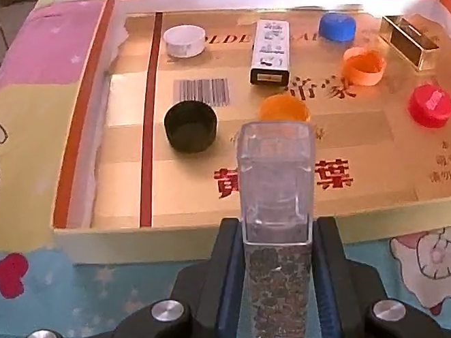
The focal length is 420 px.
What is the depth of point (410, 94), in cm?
28.3
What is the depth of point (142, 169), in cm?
22.1
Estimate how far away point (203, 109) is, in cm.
23.6
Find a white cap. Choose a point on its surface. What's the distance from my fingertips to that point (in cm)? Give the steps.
Where the fingertips would meet: at (279, 231), depth ~ 13.1 cm
White cap: at (183, 41), depth ~ 28.8 cm
Ahead = object depth - fingertip depth = 28.8 - 13.1 = 15.7 cm
Right of the fingertips ~ -6.8 cm
Down from the fingertips ~ -9.2 cm
Total distance = sqrt(ahead**2 + right**2 + down**2) = sqrt(15.7**2 + (-6.8)**2 + (-9.2)**2) = 19.4 cm
